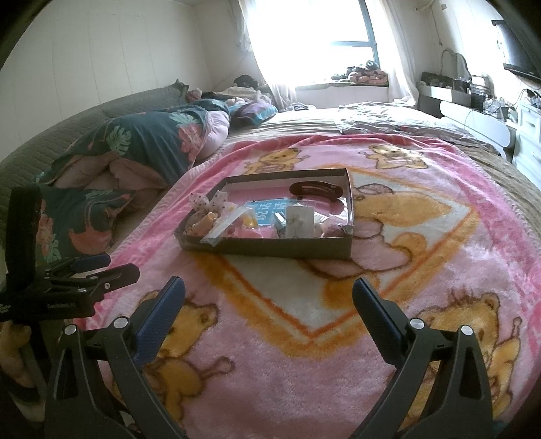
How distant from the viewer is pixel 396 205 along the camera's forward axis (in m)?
0.337

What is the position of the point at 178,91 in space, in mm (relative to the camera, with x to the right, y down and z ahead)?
(-939, -1362, 1707)

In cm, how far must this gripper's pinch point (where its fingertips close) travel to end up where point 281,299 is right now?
12.4

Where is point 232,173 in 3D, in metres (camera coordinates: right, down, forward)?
(-0.111, -0.150, 0.625)

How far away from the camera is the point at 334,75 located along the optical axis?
2275 millimetres

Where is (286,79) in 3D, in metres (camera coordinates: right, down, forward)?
(0.243, -1.891, 2.285)

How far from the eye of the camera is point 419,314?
16.8 cm

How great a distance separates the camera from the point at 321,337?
0.184 m

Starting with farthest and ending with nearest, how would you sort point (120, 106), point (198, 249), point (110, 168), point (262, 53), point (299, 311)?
point (262, 53), point (120, 106), point (110, 168), point (198, 249), point (299, 311)

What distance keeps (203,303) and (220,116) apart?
108.5 cm

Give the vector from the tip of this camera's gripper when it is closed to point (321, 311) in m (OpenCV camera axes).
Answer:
(0.057, 0.063, 0.082)

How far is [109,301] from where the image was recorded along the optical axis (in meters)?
0.280

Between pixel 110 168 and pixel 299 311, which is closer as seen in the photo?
pixel 299 311

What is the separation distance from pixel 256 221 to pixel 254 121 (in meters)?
1.120

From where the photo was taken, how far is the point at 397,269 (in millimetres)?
230

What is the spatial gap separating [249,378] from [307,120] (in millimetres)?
1307

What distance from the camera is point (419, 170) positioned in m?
0.419

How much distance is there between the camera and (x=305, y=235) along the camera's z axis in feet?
0.939

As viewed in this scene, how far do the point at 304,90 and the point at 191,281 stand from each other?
9.419 feet

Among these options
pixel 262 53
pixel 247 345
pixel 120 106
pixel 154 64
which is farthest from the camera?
pixel 262 53

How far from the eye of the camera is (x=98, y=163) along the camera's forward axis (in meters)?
0.498

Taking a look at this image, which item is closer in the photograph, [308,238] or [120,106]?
[308,238]

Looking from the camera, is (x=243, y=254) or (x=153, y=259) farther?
(x=153, y=259)

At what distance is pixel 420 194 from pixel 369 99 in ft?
8.687

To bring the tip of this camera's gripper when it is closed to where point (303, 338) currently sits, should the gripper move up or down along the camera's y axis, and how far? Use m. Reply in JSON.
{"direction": "down", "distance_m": 0.083}

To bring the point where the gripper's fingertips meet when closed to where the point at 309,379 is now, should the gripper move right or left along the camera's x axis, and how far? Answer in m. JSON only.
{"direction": "right", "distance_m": 0.037}

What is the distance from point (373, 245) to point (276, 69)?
2831mm
